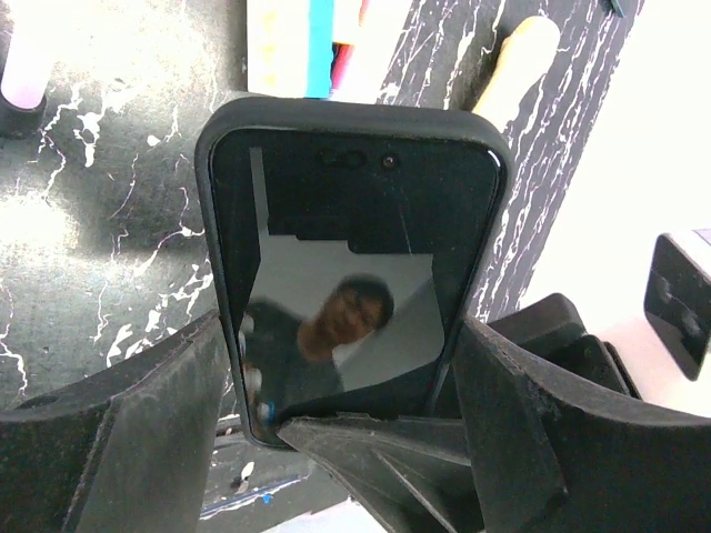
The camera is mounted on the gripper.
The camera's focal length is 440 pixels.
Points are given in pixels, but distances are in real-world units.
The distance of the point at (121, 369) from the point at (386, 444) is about 104 millimeters.
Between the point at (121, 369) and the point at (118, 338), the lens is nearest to the point at (121, 369).
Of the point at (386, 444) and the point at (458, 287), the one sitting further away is the point at (386, 444).
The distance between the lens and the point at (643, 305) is 174 millimeters.
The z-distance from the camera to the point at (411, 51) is 344 millimeters.
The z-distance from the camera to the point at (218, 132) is 98 millimeters.
